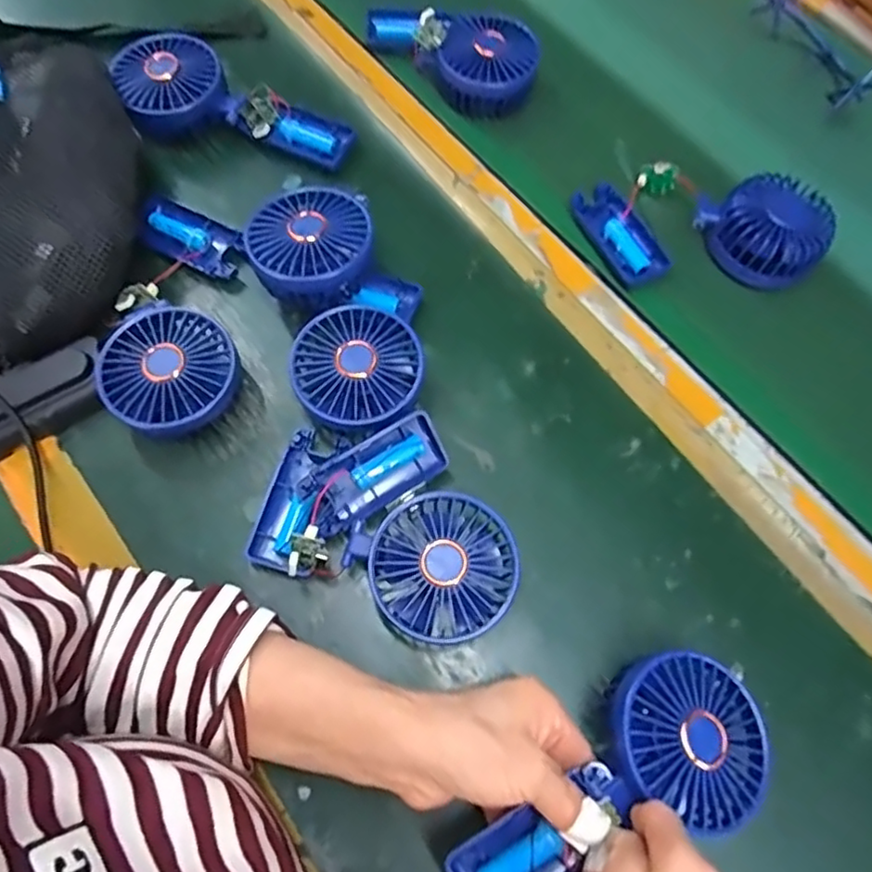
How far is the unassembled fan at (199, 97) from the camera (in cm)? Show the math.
Endpoints: (124, 46), (333, 170)
Real span ≈ 20.1 cm
Apparent span = √((333 − 124)² + (170 − 46)²) = 243 px
Focal length ≈ 620 px
Distance from the camera = focal length × real span ÷ apparent span = 620 × 20.1 ÷ 243 = 51.3 cm
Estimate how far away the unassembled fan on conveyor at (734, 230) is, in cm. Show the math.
Endpoints: (575, 222), (836, 225)
Real span ≈ 20.6 cm
Apparent span = √((836 − 575)² + (225 − 222)²) = 261 px
Distance from the camera = focal length × real span ÷ apparent span = 620 × 20.6 ÷ 261 = 48.9 cm
